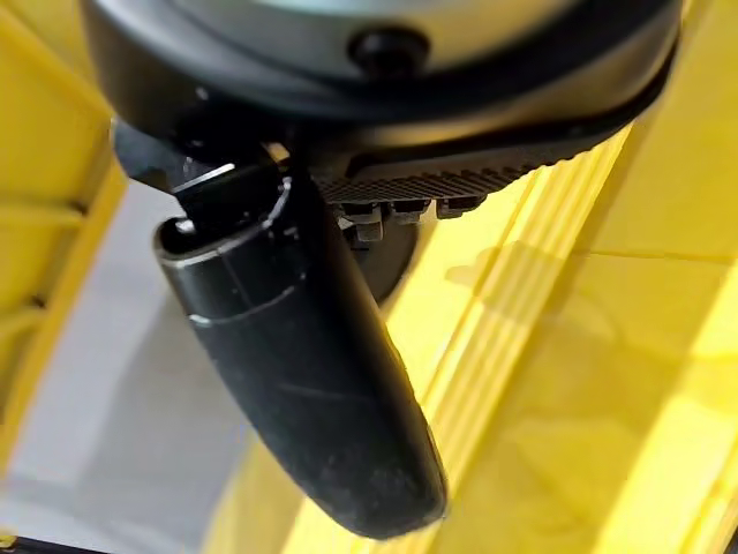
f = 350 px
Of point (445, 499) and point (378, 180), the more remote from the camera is point (445, 499).
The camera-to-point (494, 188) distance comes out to 7.7 centimeters.
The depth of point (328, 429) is 7.3 centimeters.
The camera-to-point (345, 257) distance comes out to 6.9 centimeters.
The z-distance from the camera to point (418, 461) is 8.3 centimeters.
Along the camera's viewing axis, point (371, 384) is 7.3 centimeters out.
